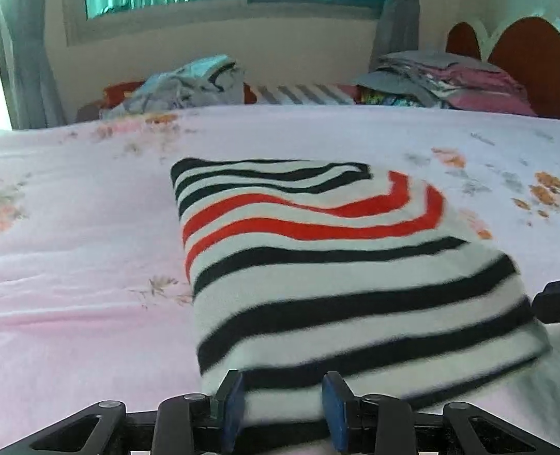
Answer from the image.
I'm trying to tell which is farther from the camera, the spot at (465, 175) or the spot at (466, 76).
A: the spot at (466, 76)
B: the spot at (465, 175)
A
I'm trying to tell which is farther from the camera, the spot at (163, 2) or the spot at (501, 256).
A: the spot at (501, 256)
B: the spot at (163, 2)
B
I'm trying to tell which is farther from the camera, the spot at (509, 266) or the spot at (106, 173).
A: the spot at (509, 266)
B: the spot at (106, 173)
B
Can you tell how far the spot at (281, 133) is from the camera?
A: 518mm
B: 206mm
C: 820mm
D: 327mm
A
